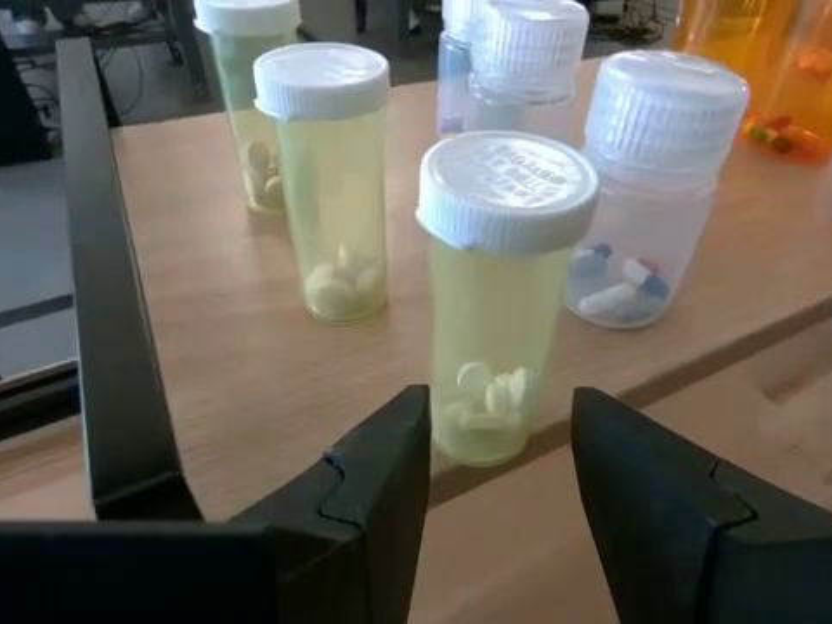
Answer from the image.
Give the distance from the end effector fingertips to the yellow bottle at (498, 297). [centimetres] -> 2.8
